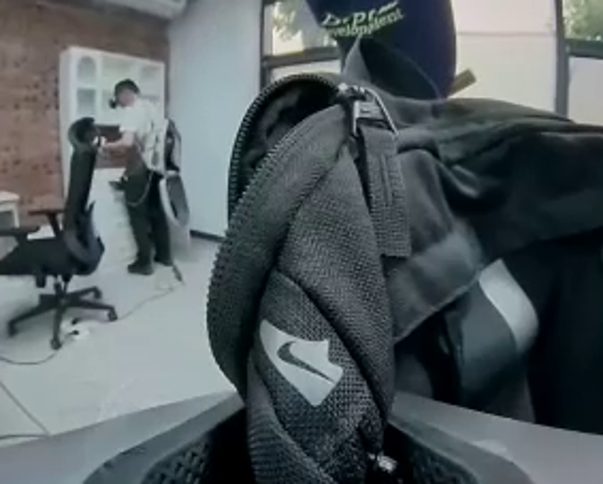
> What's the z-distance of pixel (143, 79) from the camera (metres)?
2.635 metres.
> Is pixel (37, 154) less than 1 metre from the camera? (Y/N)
N.
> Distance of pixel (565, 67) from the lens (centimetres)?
173.0 centimetres.
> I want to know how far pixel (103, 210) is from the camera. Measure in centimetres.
229.3 centimetres.
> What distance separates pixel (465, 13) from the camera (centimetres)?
199.8 centimetres.
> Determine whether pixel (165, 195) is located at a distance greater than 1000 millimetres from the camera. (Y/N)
Y.
